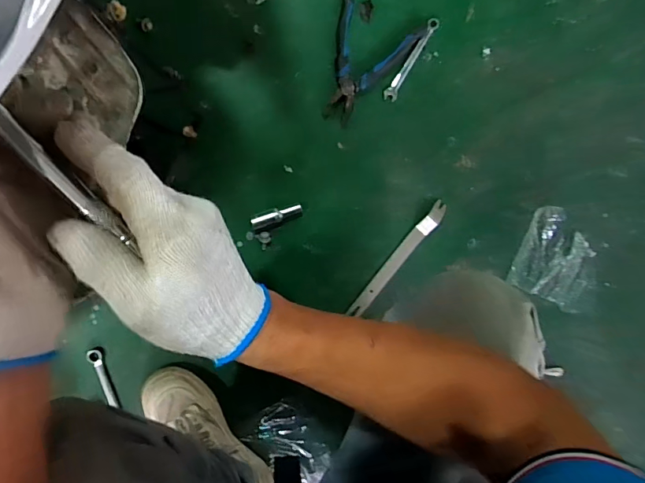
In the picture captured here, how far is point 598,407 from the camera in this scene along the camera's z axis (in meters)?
0.789

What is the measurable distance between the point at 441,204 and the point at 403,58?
0.756 feet

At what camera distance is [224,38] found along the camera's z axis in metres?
0.652

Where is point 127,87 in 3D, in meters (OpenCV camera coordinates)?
(-0.177, -0.139, 0.398)

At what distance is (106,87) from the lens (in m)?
0.396

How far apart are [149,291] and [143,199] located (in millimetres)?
50

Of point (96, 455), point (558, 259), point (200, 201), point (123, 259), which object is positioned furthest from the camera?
point (558, 259)

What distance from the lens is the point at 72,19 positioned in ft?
1.279

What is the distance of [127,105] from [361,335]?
0.293 meters

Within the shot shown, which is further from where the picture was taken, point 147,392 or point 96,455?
point 147,392

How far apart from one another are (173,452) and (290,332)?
212mm

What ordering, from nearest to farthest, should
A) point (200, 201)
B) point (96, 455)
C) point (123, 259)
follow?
point (123, 259) < point (200, 201) < point (96, 455)

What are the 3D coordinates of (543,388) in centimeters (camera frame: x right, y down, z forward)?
(14.9, 10.0, 31.1)

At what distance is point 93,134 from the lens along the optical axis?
243mm

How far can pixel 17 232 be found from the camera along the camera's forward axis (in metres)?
0.243

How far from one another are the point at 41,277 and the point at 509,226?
2.223ft

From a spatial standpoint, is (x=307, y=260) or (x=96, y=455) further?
(x=307, y=260)

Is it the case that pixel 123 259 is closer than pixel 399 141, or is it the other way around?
pixel 123 259

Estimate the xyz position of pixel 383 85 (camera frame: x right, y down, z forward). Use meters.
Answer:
(0.092, -0.238, 0.689)

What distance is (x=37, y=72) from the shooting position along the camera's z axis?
38.7cm

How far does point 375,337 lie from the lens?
0.302 m

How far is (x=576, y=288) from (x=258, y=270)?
50.9 cm

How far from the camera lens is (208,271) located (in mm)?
246
